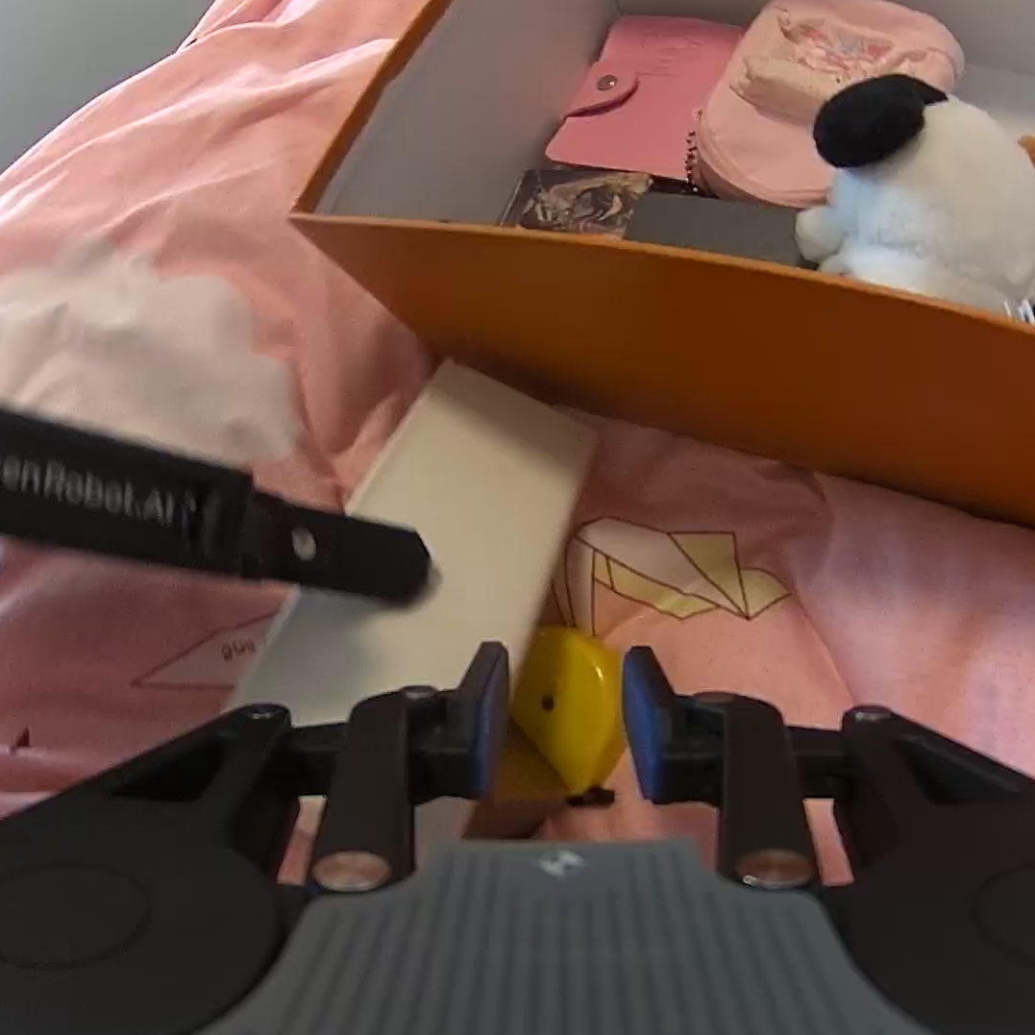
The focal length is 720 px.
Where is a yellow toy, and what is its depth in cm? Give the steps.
Position in the image: (567, 693)
Endpoints: (563, 627), (571, 798)
Apparent size = √((571 − 563)² + (798 − 627)²) = 171 px
Real size ≈ 5.6 cm
Distance = focal length × real size ÷ apparent size = 720 × 5.6 ÷ 171 = 23.6 cm
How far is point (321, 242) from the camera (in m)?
0.198
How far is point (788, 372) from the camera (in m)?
0.167
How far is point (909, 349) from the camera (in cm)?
13.2
